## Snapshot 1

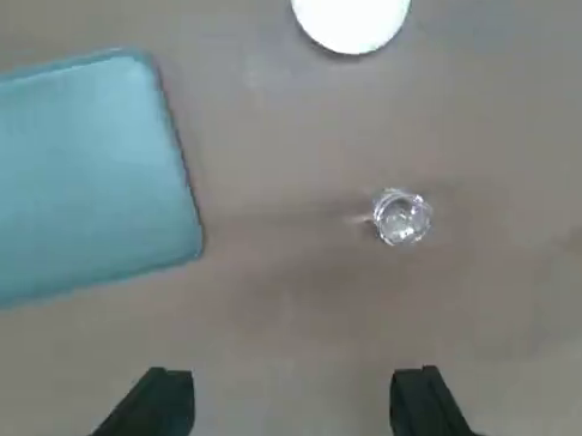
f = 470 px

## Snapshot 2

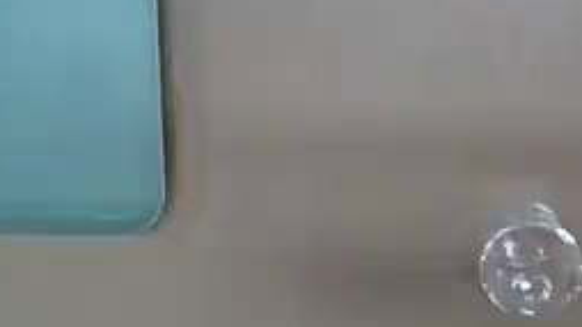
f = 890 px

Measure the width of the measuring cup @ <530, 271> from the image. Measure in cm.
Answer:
Roughly 7.1 cm.
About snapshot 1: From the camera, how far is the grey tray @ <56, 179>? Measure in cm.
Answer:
Roughly 52.2 cm.
